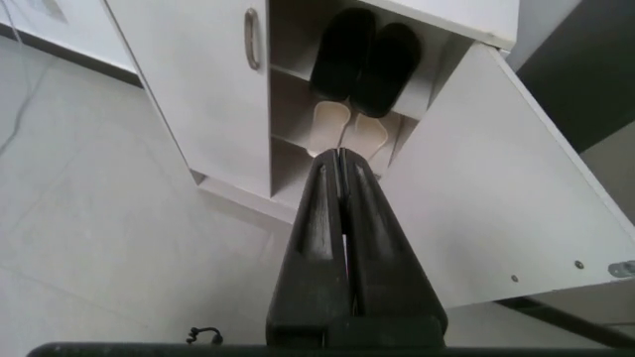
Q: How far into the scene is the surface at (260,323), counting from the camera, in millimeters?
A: Maybe 825 millimeters.
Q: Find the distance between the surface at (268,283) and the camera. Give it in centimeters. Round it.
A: Roughly 87 centimeters from the viewpoint.
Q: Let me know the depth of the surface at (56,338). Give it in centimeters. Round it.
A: The depth is 79 centimeters.
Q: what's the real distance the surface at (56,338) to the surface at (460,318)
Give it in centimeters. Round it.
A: 106 centimeters
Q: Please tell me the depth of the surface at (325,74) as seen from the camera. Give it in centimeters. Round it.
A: Somewhere near 56 centimeters.
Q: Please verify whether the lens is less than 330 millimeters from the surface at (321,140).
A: no
